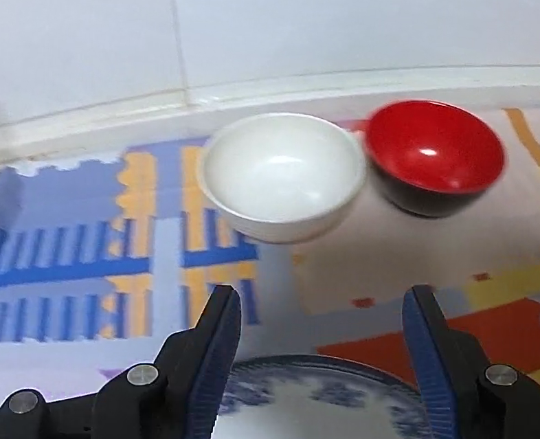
Question: how far away is the surface at <339, 138> from the camera in this shot
Report lengths in millimetres. Roughly is fine. Leave out the unit.
Answer: 345

Question: which is deeper the surface at <401, 43> or the surface at <270, 241>
Answer: surface at <401, 43>

Question: What's the depth to the surface at <442, 64> in millimetres? Roughly is fine. Leave out the unit.
Answer: 406

